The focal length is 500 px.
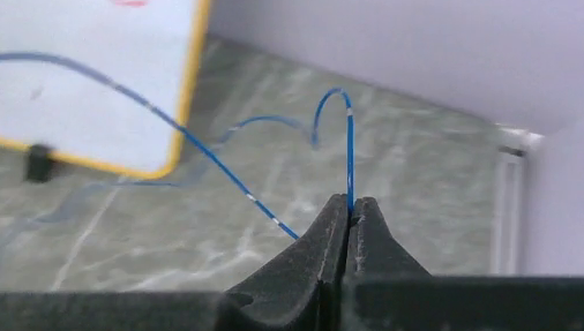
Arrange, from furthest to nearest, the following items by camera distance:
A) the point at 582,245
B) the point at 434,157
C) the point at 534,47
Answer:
1. the point at 434,157
2. the point at 582,245
3. the point at 534,47

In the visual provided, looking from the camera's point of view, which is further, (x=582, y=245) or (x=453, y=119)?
(x=453, y=119)

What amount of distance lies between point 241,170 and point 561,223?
328 mm

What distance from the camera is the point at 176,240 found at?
1.491ft

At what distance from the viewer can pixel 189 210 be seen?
463 millimetres

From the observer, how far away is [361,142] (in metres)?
0.510

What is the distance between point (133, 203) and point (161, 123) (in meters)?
0.091

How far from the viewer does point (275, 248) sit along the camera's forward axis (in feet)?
1.536

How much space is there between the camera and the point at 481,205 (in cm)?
51.9

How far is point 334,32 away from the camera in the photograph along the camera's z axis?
0.463m

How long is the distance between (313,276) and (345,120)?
43.5cm

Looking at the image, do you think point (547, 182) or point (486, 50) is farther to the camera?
point (547, 182)

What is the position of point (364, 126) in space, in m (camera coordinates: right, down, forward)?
(0.076, -0.041, 0.514)

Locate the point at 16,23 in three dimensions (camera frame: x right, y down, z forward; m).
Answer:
(-0.180, -0.095, 0.359)

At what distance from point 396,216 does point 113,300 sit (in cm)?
47.8

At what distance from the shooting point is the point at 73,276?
0.434 meters

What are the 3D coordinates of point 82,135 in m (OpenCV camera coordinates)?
(-0.158, -0.024, 0.413)

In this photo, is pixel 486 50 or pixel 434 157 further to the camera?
pixel 434 157

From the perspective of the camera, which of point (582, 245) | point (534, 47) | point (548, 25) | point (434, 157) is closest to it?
point (548, 25)

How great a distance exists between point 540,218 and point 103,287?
432 mm

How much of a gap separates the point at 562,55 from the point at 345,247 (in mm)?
404

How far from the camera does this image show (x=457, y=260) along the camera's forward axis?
0.499 meters

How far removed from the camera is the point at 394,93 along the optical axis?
1.741 ft
